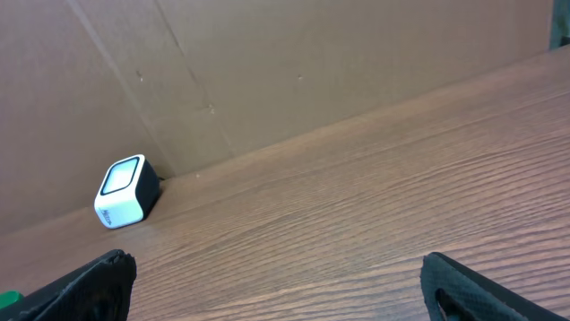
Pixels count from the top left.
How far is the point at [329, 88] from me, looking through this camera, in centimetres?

around 57.9 centimetres

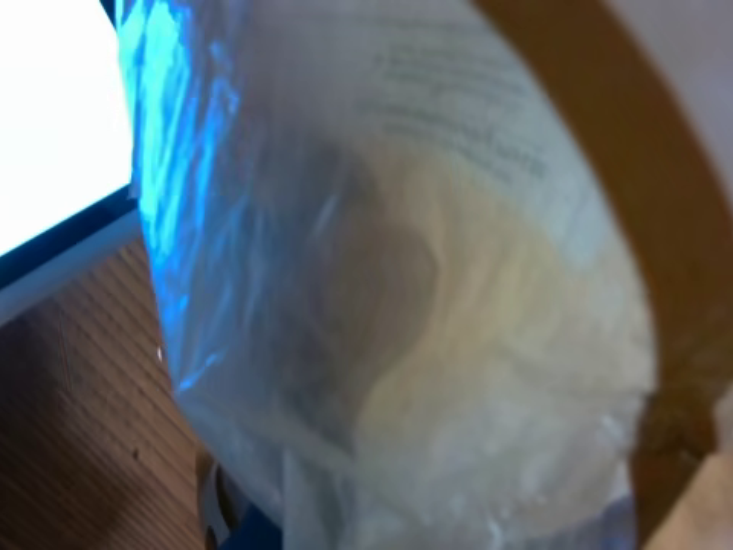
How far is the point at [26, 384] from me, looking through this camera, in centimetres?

around 17.2 centimetres

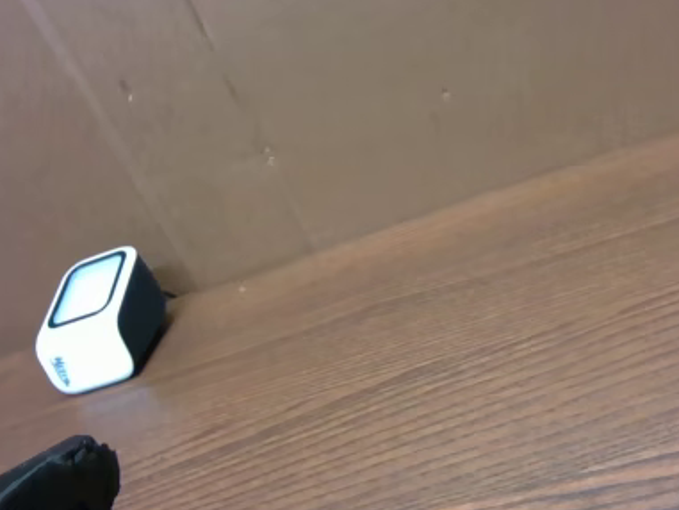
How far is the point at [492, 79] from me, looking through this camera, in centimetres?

around 54.9 centimetres

